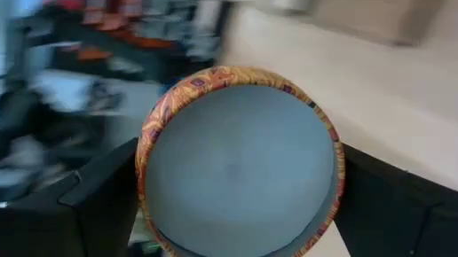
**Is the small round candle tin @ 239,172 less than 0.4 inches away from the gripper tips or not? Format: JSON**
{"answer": false}

